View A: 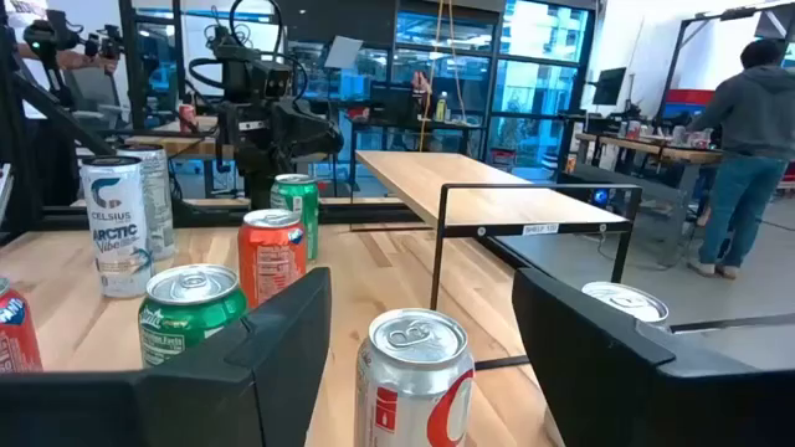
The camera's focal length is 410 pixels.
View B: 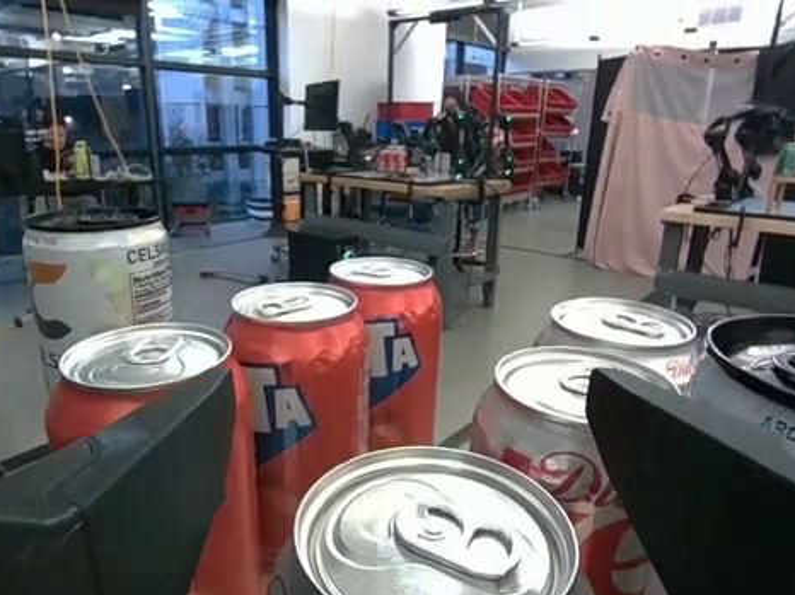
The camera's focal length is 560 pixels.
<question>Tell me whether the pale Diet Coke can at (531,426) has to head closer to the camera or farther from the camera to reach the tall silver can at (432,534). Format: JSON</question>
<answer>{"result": "closer"}</answer>
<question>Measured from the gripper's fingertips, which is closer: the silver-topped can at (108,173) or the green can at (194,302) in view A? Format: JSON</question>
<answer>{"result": "green can"}</answer>
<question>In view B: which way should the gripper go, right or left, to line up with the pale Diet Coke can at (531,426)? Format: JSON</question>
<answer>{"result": "right"}</answer>
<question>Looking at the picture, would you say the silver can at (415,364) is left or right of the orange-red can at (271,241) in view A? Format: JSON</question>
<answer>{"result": "right"}</answer>
